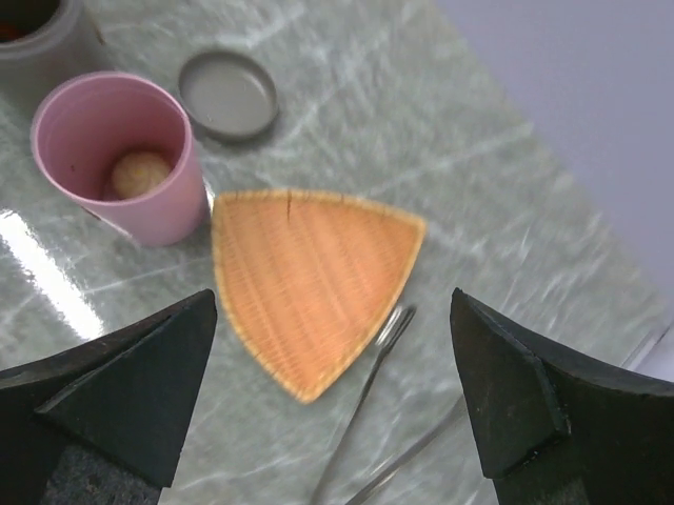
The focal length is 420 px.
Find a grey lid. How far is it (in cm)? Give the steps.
Location: (228, 92)
Edge pixels: (206, 50), (250, 137)
Size in pixels = √((250 - 206)² + (137 - 50)²) = 97 px
Physical size ≈ 11.4 cm
Distance from the camera = focal length · physical size / size in pixels = 420 · 11.4 / 97 = 49.4 cm
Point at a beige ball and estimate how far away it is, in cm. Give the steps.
Location: (141, 170)
Edge pixels: (113, 189), (161, 156)
Size in pixels = √((161 - 113)² + (189 - 156)²) = 58 px
Physical size ≈ 5.8 cm
Distance from the camera = focal length · physical size / size in pixels = 420 · 5.8 / 58 = 42.0 cm
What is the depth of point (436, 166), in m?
0.542
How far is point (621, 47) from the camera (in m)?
0.444
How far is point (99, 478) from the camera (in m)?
0.082
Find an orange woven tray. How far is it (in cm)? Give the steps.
Location: (314, 265)
Edge pixels: (265, 367), (329, 192)
Size in pixels = √((329 - 265)² + (367 - 192)²) = 186 px
Physical size ≈ 19.7 cm
Distance from the camera = focal length · physical size / size in pixels = 420 · 19.7 / 186 = 44.5 cm
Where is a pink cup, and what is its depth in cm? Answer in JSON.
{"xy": [99, 116], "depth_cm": 34.5}
